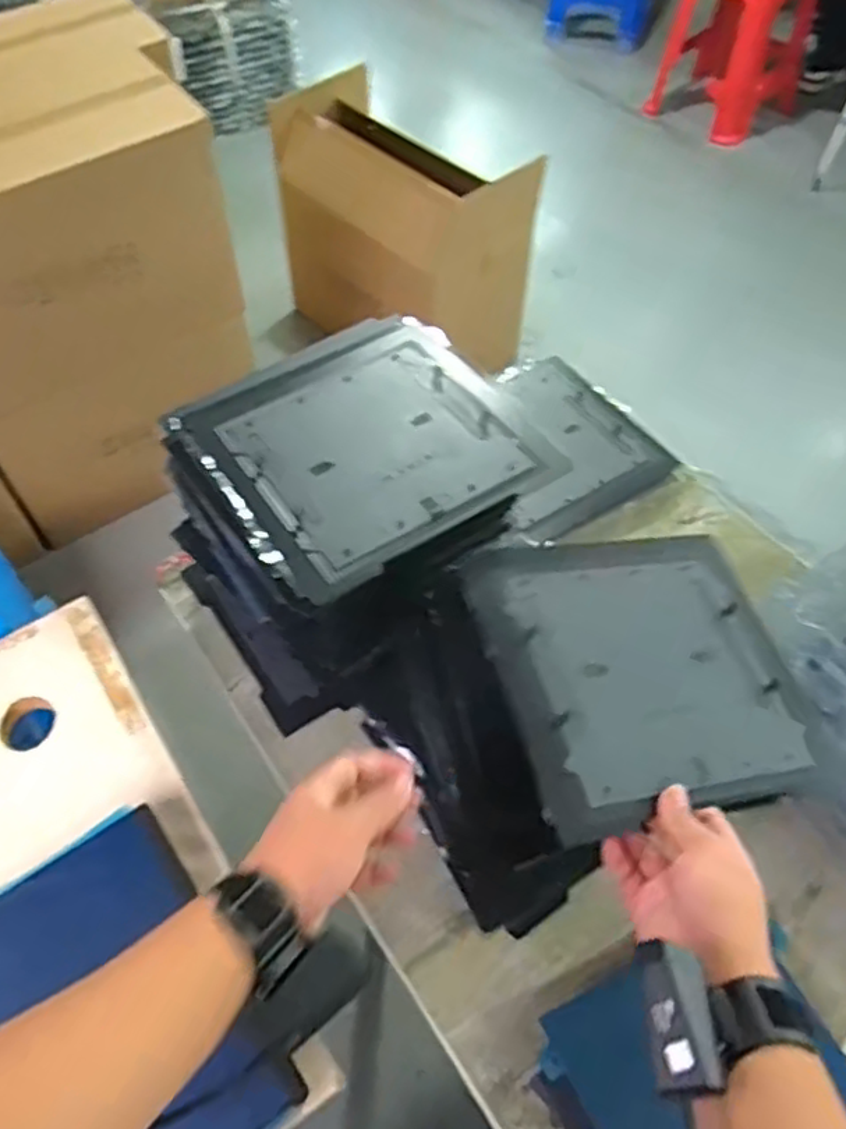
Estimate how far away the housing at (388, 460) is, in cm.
70.3
